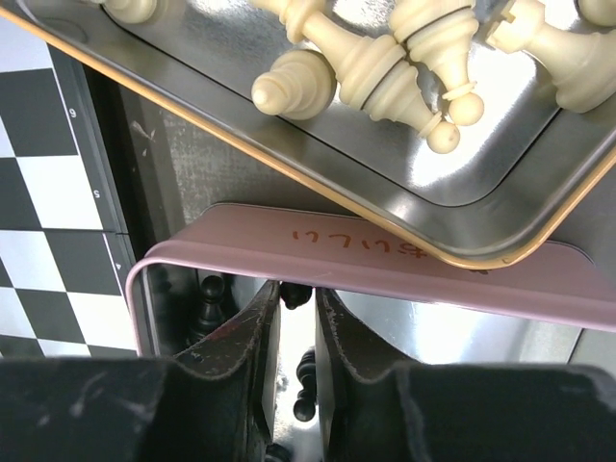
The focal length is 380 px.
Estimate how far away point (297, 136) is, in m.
0.148
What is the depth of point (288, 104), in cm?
11.3
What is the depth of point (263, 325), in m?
0.094
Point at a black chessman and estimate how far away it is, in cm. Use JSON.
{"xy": [304, 409], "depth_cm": 17.5}
